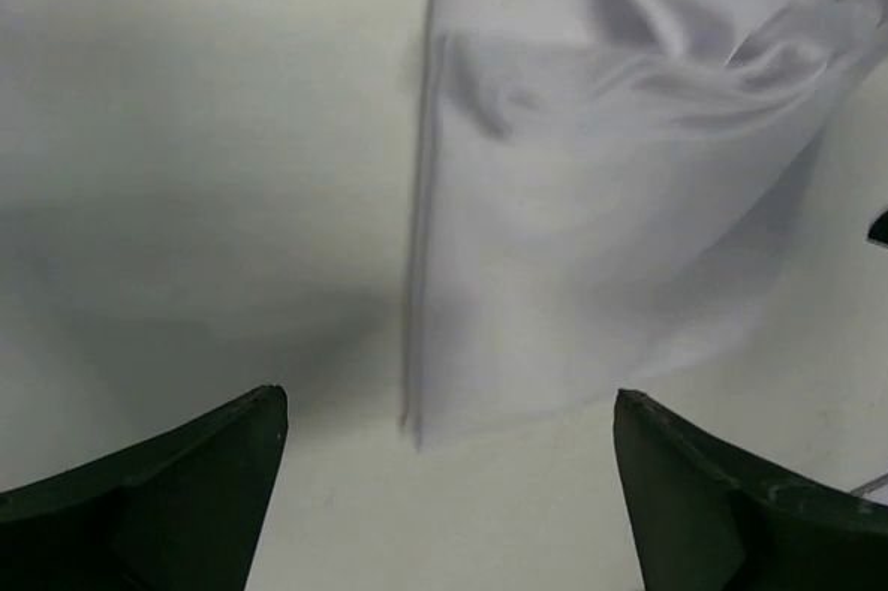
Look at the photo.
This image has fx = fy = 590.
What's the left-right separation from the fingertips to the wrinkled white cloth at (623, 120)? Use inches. Right by 2.6 in
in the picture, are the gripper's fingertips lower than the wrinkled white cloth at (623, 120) Yes
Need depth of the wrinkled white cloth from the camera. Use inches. About 9.1 in
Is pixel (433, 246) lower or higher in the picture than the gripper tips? Higher
